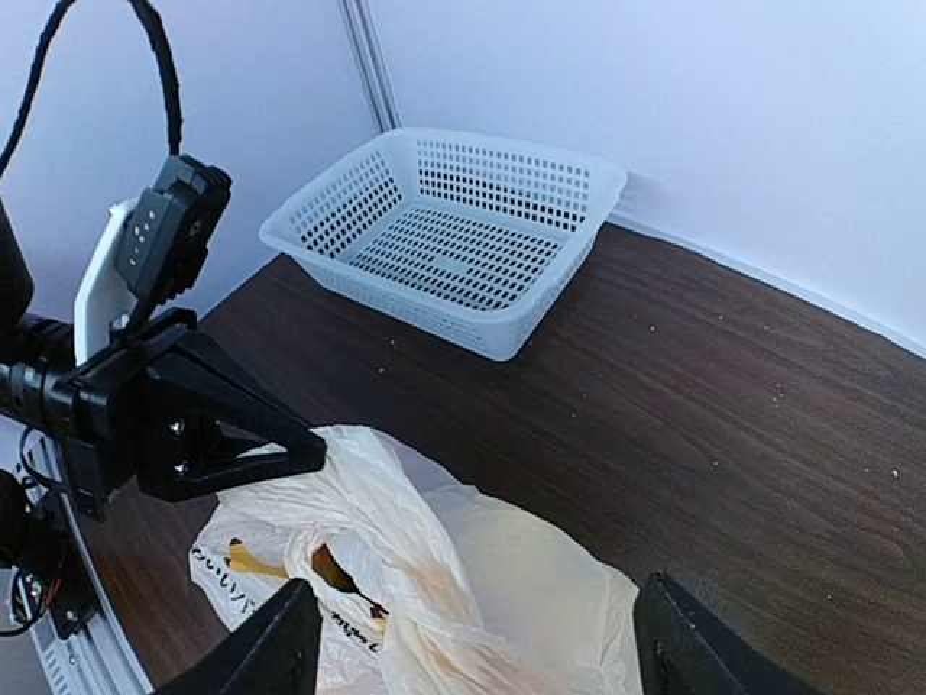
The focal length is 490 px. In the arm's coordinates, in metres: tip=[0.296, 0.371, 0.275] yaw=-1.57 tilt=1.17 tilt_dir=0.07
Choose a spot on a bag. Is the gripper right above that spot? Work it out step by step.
Bag: at (452, 594)
Spot straight below the gripper: (511, 646)
Offset right in the image ≈ -0.018 m
Offset up in the image ≈ 0.018 m
Image right, in the arm's axes = (cos(yaw), sin(yaw)) = (cos(-1.57), sin(-1.57)) = (0.001, -1.000)
Image up, in the arm's axes = (-sin(yaw), cos(yaw)) = (1.000, 0.001)
Move = offset right * image right + offset up * image up = -0.018 * (0.001, -1.000) + 0.018 * (1.000, 0.001) = (0.018, 0.018) m
Target = tip + move = (0.296, 0.371) + (0.018, 0.018) = (0.314, 0.389) m
Distance to move = sqrt(0.018^2 + 0.018^2) = 0.025 m
Lined up (within 0.02 m)? 0.025 >= 0.02, so no
